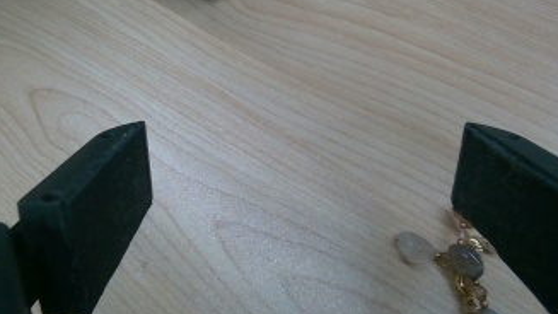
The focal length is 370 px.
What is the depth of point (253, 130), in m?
0.146
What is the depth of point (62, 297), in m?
0.065
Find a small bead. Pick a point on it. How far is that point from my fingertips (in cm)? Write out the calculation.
Where the fingertips would meet: pixel (298, 137), depth ~ 11.2 cm
Small bead: pixel (417, 248), depth ~ 12.0 cm
Forward = object depth - fingertip depth = 12.0 - 11.2 = 0.8 cm
Right of the fingertips ~ 3.9 cm
Down from the fingertips ~ 3.7 cm
Distance = sqrt(forward**2 + right**2 + down**2) = sqrt(0.8**2 + 3.9**2 + 3.7**2) = 5.4 cm
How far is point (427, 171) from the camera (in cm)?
13.7
